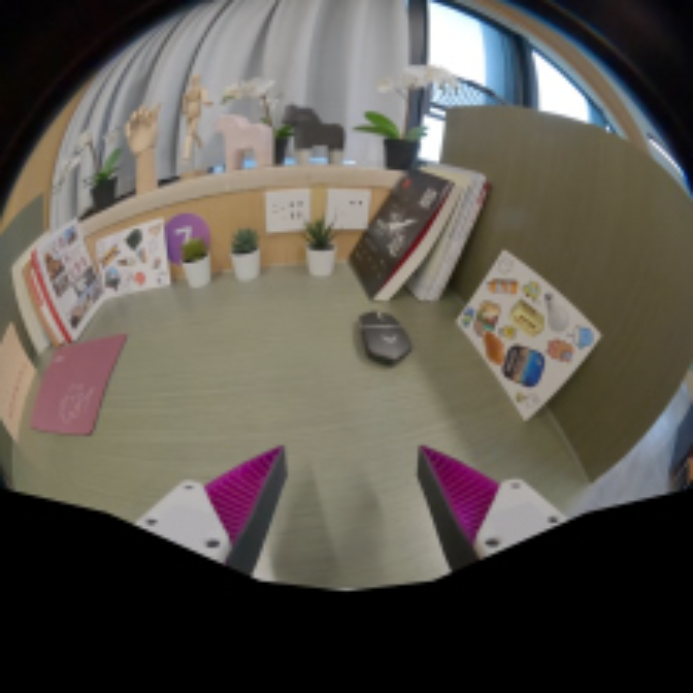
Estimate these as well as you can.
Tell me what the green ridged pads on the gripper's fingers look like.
The ridged pads are magenta, not green.
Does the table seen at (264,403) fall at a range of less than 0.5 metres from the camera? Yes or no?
Yes
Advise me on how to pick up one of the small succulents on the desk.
Grip it gently by its white pot and keep it upright so the plant isn't damaged and nothing spills.
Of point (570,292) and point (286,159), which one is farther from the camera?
point (286,159)
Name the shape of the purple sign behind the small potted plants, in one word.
Round
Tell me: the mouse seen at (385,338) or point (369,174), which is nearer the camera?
mouse seen at (385,338)
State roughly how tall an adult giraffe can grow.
An adult giraffe can grow to roughly 5 metres tall or a little more.
